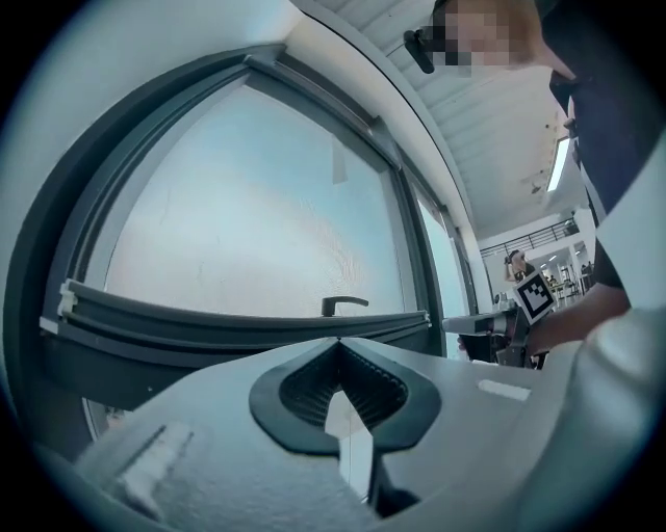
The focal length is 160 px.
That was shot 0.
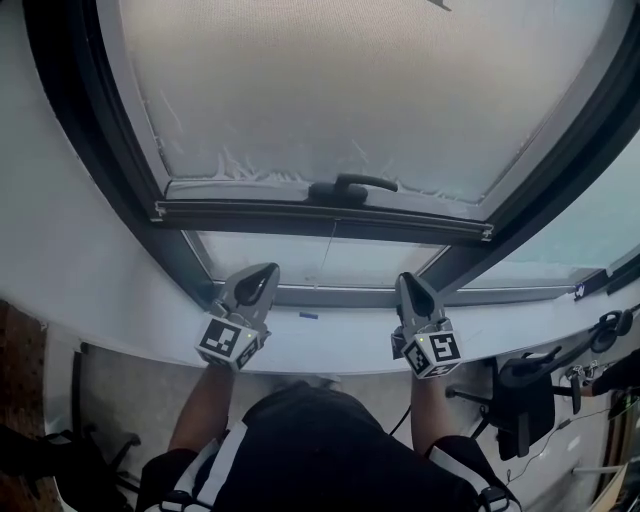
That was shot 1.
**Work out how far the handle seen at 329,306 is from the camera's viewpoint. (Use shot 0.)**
About 30.0 cm

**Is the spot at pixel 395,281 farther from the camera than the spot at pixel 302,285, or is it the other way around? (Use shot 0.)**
The spot at pixel 395,281

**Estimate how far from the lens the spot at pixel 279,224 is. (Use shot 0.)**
About 31.0 cm

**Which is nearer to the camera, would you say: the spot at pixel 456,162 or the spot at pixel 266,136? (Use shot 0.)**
The spot at pixel 266,136

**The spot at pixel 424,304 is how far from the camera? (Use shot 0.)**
About 49.8 cm

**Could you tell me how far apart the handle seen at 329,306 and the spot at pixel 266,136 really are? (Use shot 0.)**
About 46.4 cm

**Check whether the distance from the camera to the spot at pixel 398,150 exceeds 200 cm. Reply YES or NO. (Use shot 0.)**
NO

